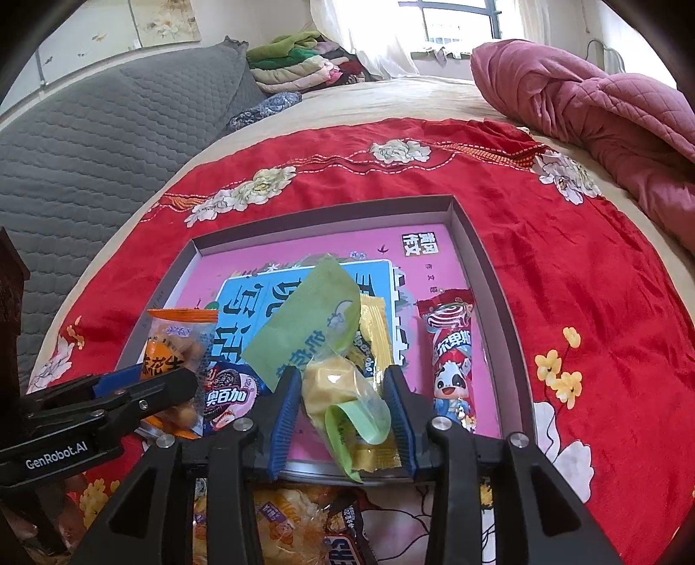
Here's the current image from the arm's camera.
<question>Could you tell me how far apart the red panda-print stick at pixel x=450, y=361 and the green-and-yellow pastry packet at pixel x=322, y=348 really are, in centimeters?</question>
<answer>6.4</answer>
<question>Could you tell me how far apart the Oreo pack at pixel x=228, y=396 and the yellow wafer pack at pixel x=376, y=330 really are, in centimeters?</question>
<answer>9.5</answer>
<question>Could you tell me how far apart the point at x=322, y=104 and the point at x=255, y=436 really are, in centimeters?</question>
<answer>111.3</answer>
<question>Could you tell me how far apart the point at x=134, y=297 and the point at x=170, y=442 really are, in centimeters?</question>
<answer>29.4</answer>
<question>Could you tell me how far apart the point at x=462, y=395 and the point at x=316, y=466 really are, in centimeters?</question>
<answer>8.2</answer>
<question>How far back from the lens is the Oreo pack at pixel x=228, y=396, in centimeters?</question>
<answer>14.1</answer>
